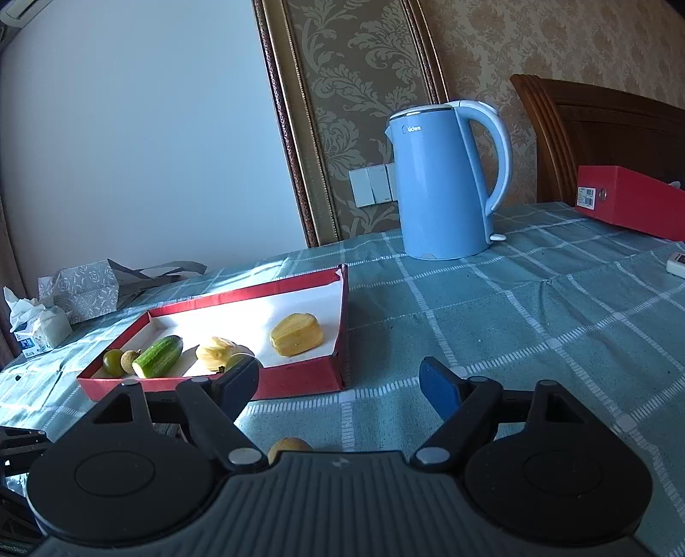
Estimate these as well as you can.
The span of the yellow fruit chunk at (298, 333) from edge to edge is 4.9 cm.
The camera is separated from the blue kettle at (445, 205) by 44.0 cm.
